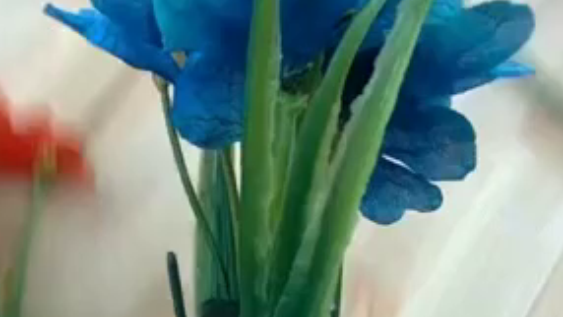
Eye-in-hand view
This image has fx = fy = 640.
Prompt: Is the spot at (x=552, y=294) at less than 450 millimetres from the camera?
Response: Yes

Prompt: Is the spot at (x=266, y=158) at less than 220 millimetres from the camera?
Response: Yes

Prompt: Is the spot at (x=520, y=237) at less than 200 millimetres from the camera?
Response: No

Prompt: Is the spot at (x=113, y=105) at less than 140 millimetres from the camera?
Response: No

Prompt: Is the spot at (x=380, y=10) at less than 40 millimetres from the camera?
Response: No

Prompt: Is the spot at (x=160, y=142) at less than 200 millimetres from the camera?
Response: No

